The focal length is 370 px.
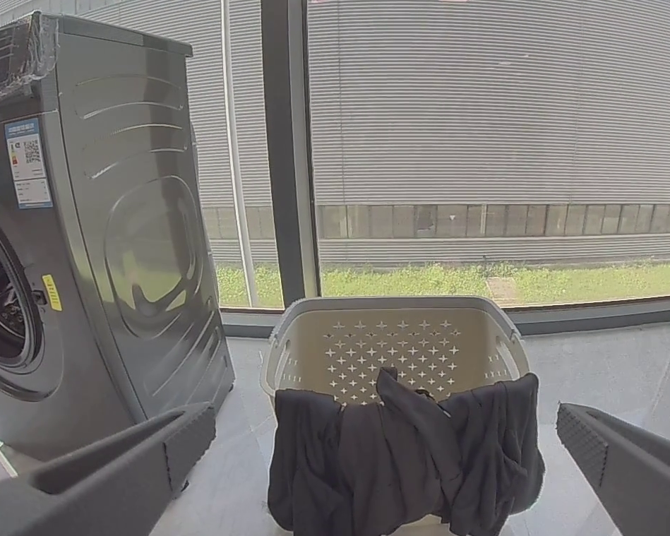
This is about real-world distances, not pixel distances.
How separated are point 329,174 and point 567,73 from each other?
749 mm

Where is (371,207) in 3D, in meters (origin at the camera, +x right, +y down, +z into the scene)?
(0.104, -0.174, 1.058)

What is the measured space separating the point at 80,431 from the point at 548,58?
1397mm

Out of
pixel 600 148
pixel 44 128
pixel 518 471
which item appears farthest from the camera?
pixel 600 148

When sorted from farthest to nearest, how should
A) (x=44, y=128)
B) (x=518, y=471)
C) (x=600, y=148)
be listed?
1. (x=600, y=148)
2. (x=518, y=471)
3. (x=44, y=128)

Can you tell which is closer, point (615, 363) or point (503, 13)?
point (503, 13)

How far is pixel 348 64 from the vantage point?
892mm

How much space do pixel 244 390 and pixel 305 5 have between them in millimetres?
1042

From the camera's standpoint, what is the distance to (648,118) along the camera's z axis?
825 millimetres

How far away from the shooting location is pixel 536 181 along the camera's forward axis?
962mm

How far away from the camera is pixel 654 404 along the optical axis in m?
0.73

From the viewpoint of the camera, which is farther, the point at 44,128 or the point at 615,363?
the point at 615,363

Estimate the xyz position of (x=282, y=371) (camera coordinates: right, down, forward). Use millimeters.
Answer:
(-88, 170, 603)

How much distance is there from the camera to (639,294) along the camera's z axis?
107.4 centimetres

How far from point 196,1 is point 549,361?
145.1 centimetres

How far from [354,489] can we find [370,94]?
0.89m

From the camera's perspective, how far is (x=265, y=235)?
110.9 cm

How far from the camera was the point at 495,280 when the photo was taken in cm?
110.9

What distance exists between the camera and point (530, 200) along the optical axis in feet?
3.24

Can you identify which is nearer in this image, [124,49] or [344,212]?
[124,49]

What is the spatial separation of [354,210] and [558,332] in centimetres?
77.5

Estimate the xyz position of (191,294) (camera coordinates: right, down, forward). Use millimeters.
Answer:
(-301, 60, 762)

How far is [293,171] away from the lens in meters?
0.88
